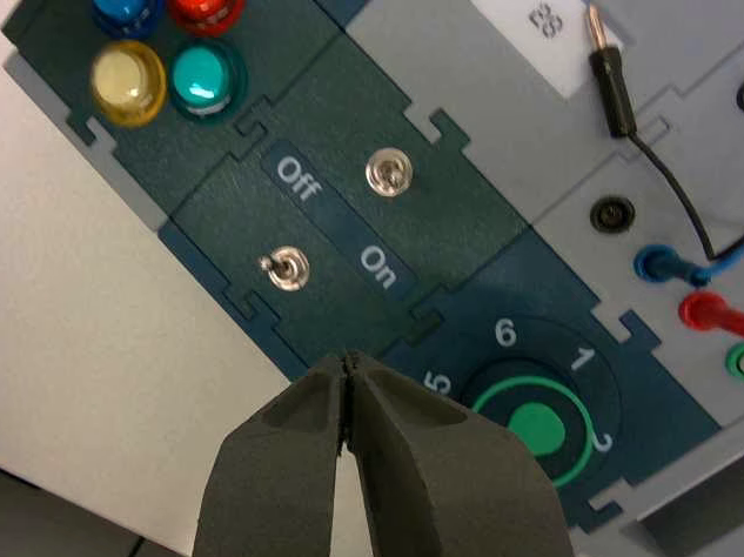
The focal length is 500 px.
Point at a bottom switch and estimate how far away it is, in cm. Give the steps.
Location: (285, 268)
Endpoints: (275, 250), (302, 287)
Apparent size = √((302 - 275)² + (287 - 250)²) = 46 px
True size ≈ 1.8 cm
Distance from the camera = focal length × true size / apparent size = 500 × 1.8 / 46 = 19.6 cm
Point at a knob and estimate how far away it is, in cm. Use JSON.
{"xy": [536, 428], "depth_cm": 17.0}
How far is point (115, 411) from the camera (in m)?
0.330
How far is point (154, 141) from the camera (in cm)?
20.5
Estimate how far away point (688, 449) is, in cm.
18.2
